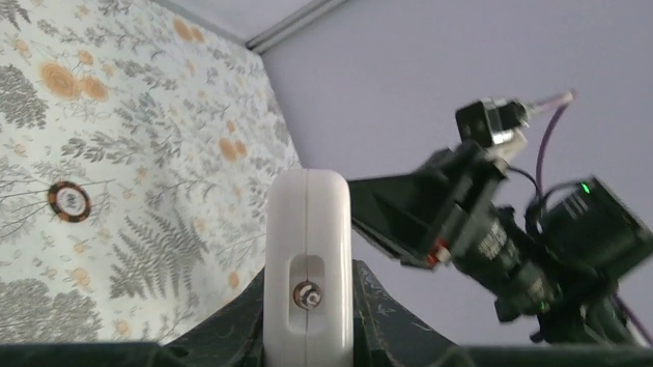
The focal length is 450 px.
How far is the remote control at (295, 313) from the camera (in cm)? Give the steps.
Physical size ≈ 1.6 cm
Opposite edges: (264, 313), (351, 313)
Size in the image = 351 − 264 = 87 px
Distance from the camera = focal length × physical size / size in the image = 450 × 1.6 / 87 = 8.3 cm
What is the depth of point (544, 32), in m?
0.742
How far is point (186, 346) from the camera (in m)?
0.080
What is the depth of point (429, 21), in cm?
81.4
